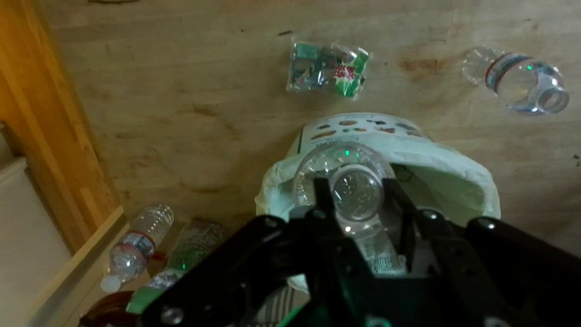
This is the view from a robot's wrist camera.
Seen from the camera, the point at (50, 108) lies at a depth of 64.3 in.
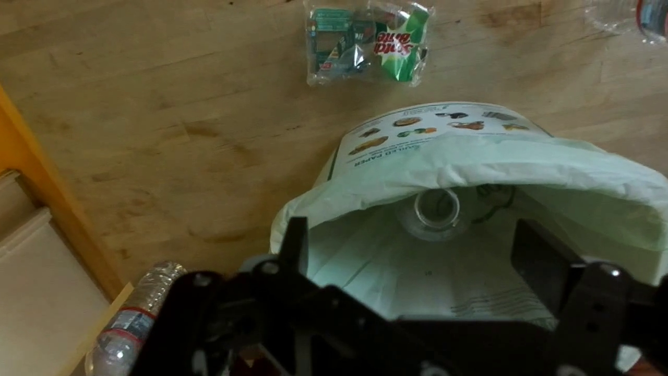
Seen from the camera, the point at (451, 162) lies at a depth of 9.5 in.
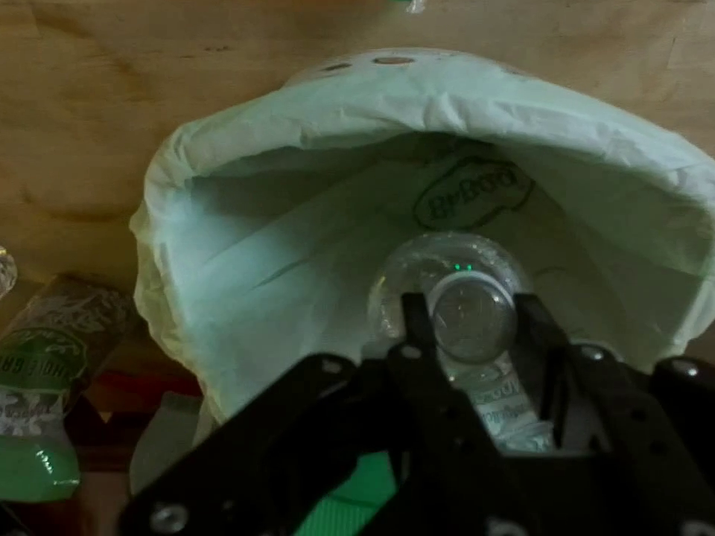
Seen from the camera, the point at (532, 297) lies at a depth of 6.3 in.
